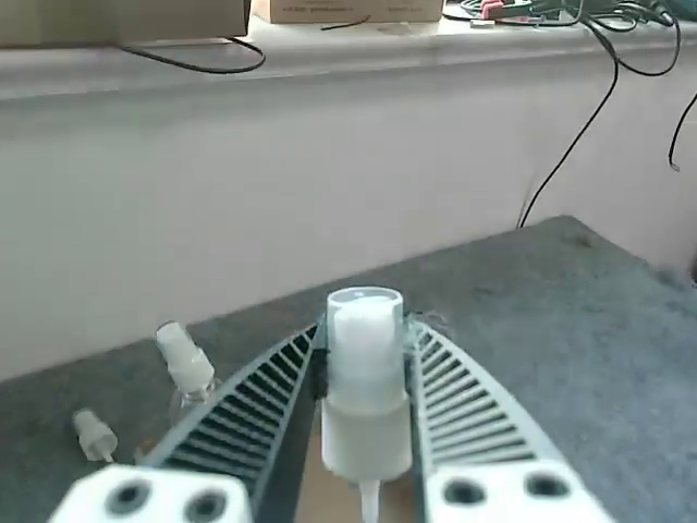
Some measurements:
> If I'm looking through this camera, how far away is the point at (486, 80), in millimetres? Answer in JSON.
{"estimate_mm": 562}
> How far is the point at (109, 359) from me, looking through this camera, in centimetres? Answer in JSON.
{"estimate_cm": 48.2}
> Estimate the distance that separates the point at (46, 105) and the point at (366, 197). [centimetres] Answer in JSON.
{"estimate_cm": 31.3}
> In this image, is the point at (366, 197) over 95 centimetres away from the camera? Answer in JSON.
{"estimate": false}
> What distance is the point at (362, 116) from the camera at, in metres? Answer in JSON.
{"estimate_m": 0.505}
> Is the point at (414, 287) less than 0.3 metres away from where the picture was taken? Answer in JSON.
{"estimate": false}
